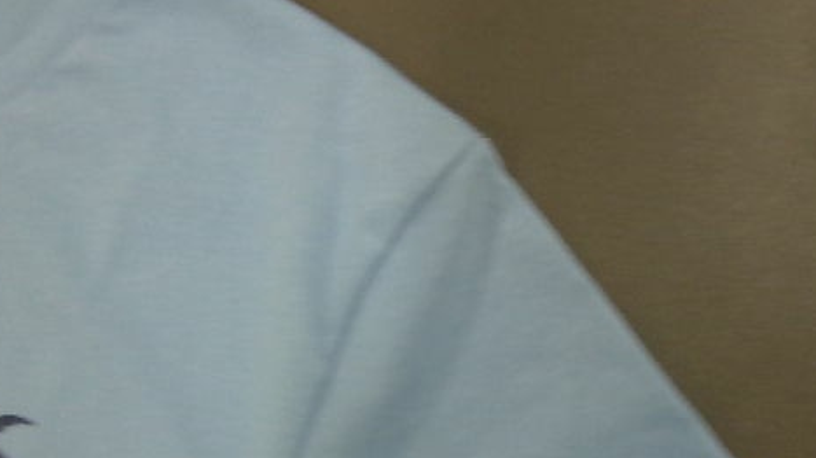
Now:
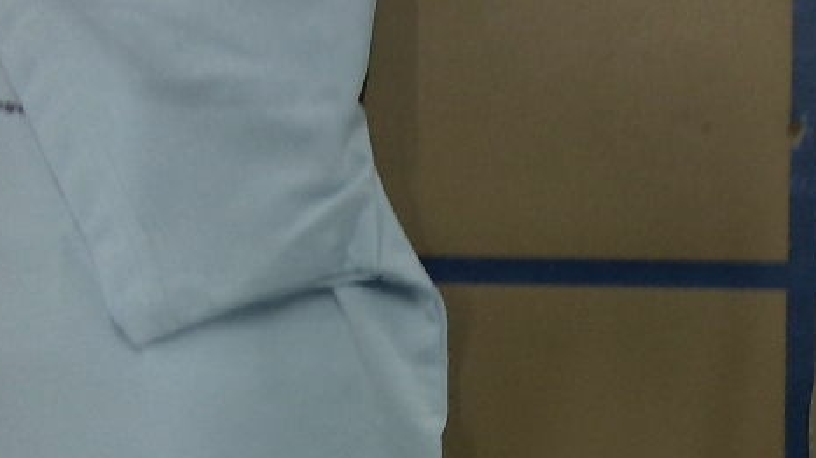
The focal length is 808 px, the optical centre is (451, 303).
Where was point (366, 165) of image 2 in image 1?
out of view
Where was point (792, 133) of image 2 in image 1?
out of view
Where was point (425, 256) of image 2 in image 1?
out of view
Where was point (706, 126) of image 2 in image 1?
out of view
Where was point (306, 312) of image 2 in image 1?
out of view
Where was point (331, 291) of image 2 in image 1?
out of view
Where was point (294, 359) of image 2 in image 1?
out of view
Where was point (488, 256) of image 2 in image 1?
out of view
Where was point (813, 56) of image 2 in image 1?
out of view
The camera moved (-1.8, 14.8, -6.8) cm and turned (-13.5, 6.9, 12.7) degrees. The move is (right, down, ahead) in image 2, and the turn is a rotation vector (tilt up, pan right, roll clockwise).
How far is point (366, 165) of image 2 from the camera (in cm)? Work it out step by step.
Match in image 1: out of view, so can't triangulate
Depth ≈ 28.1 cm
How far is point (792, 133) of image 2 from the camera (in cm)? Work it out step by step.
Match in image 1: out of view, so can't triangulate
Depth ≈ 27.5 cm
